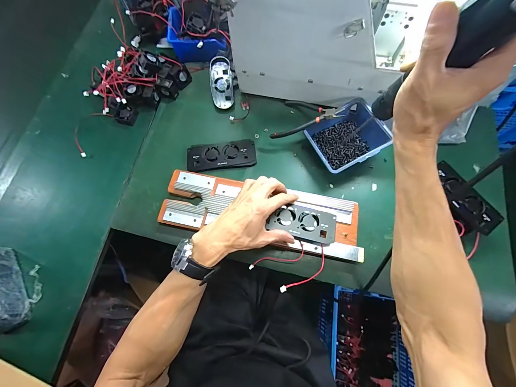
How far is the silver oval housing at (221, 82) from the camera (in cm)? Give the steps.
Opposite edges: (219, 55), (223, 109)
Actual size: about 12.8 cm
Apparent size = sqrt((223 - 219)^2 + (109 - 55)^2) = 54 px
Focal length: about 230 px
Distance from the camera = focal length * actual size / apparent size = 230 * 12.8 / 54 = 54.5 cm
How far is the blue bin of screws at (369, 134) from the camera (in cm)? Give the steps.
Opposite edges: (322, 161), (383, 122)
Actual size: about 15.1 cm
Apparent size = sqrt((383 - 322)^2 + (161 - 122)^2) = 72 px
Distance from the camera = focal length * actual size / apparent size = 230 * 15.1 / 72 = 48.2 cm
